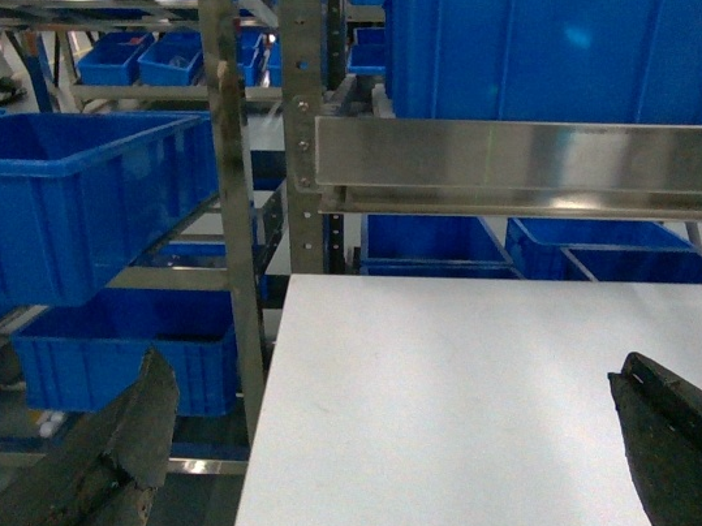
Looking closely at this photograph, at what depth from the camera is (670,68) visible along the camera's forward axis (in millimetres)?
505

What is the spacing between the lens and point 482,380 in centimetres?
47.2

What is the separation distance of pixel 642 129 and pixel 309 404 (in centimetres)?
41.0

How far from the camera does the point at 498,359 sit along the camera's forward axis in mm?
497

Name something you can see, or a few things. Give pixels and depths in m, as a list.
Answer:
- white table (470, 421): 0.429 m

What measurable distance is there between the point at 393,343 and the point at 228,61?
374 mm

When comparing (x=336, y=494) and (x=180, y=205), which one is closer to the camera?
(x=336, y=494)

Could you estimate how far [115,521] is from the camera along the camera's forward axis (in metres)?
0.076

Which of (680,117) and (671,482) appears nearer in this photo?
(671,482)

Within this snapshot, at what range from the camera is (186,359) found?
0.987 metres

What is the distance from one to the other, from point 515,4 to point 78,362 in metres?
0.953

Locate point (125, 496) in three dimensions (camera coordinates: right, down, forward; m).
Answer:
(-0.034, 0.035, 0.078)

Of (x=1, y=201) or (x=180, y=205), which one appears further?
(x=180, y=205)

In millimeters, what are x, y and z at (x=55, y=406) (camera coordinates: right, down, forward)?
(-591, 288, 1044)

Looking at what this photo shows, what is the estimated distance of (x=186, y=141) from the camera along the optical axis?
917 mm

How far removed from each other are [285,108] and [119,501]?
0.615m

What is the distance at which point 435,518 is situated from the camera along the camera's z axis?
1.161 feet

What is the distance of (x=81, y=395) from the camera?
1032mm
